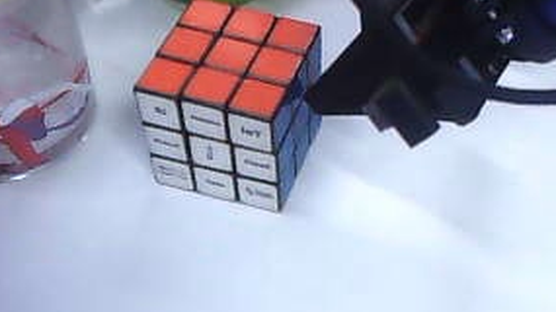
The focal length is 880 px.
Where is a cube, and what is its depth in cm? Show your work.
Pixel: (229, 123)
Edge pixels: (205, 193), (251, 8)
Apparent size = √((251 − 205)² + (193 − 8)²) = 191 px
Physical size ≈ 8.0 cm
Distance = focal length × physical size ÷ apparent size = 880 × 8.0 ÷ 191 = 36.9 cm
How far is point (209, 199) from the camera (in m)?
0.38
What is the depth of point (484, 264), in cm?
35.9
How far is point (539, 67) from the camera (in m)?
0.43
